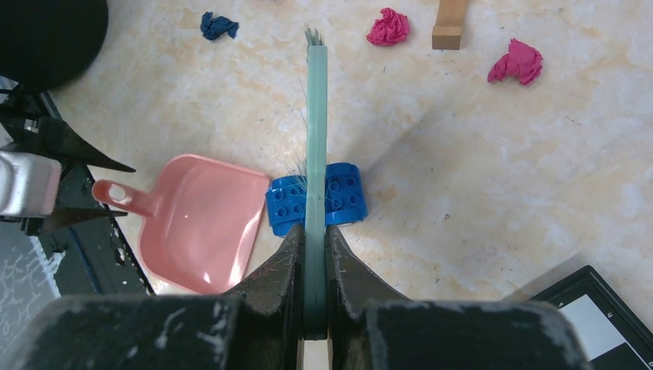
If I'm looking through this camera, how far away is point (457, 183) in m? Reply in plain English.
About 0.296 meters from the camera.

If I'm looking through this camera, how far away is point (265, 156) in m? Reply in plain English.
About 0.366 meters from the camera.

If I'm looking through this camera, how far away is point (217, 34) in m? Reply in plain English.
About 0.405 meters from the camera.

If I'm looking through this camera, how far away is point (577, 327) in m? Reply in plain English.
About 0.235 meters from the camera.

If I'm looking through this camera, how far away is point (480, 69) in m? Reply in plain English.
About 0.304 meters from the camera.

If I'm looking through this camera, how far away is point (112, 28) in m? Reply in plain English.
About 0.484 meters from the camera.

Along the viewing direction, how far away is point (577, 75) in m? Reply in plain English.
Maybe 0.277 meters.

